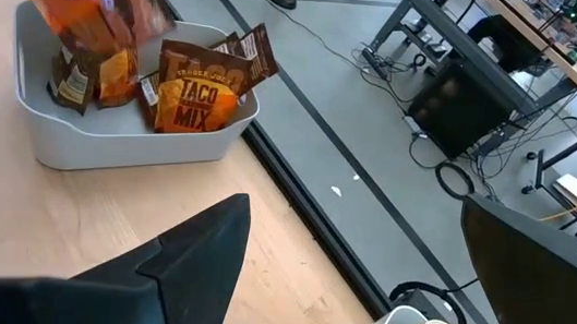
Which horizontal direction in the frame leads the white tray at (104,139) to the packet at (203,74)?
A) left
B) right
B)
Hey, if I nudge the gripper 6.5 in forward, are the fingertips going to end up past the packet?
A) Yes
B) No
B)
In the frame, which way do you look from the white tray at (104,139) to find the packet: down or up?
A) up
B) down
A)
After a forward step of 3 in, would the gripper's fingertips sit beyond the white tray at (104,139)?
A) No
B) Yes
A)
